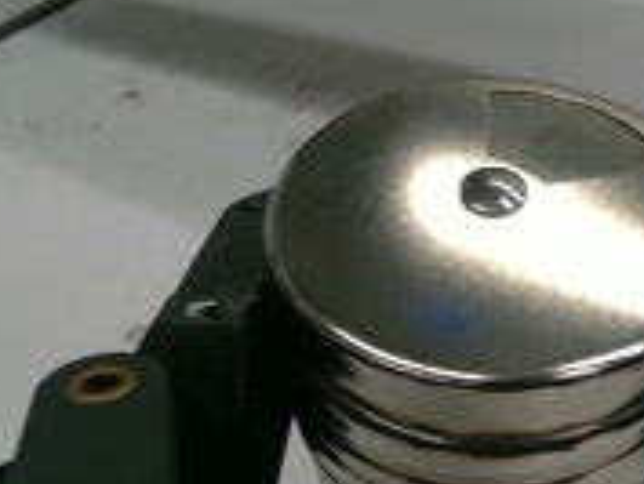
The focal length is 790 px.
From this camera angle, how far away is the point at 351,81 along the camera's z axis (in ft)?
1.08

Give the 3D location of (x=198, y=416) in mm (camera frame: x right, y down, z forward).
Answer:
(-11, 15, 72)

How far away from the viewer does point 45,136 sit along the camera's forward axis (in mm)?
332

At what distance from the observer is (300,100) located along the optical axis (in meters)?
0.32

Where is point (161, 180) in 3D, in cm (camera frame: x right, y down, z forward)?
(-5.8, -2.3, 29.6)

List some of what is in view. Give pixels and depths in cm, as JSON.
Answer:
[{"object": "steel canister", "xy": [496, 351], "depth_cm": 5.8}]

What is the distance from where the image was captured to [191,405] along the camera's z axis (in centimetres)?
7.2

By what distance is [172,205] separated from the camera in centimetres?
28.3

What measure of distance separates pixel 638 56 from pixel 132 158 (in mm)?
207

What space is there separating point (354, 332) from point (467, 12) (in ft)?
1.08

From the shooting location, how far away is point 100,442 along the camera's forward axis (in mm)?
61

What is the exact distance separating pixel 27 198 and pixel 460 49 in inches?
7.25

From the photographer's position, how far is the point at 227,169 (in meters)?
0.29

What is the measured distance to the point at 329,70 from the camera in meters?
0.34

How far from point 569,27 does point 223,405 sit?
30.9 cm
